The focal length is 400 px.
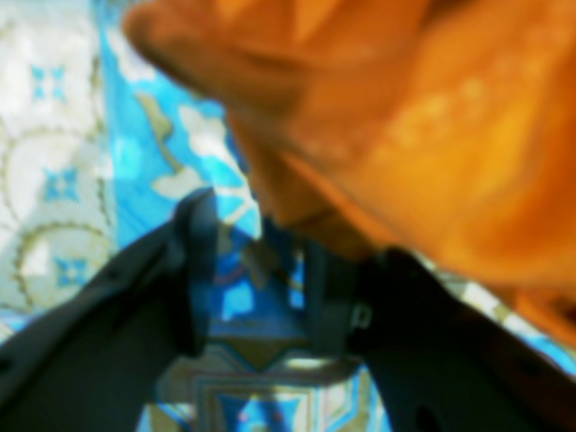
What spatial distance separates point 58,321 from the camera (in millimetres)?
66

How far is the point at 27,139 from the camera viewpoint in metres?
0.117

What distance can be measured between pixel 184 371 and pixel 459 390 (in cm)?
10.1

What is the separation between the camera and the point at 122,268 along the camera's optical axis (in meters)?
0.085

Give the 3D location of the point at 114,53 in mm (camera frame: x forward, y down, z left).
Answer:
(114, -46, 49)

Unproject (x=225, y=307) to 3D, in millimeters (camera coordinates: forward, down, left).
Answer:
(133, 31, 21)

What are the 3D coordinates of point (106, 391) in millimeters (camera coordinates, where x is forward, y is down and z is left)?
(71, 32, 34)

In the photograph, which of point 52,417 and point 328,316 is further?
point 328,316

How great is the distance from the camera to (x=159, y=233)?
9.9 cm

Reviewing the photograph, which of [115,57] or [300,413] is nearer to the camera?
[115,57]

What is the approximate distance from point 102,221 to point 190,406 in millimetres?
73

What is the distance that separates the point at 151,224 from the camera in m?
0.126

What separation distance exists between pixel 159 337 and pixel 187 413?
0.224 ft

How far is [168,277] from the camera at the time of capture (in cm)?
8.8

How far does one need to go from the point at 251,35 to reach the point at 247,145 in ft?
0.092

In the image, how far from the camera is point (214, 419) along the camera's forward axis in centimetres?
14.3

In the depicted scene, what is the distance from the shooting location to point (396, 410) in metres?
0.084

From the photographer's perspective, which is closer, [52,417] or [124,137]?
[52,417]

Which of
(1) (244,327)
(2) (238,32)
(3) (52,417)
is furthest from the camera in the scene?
(1) (244,327)

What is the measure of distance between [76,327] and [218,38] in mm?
78

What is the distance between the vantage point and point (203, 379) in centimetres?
13.9

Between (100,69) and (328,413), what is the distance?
0.137 metres

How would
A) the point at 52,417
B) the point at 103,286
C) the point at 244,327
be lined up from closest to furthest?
the point at 52,417 < the point at 103,286 < the point at 244,327
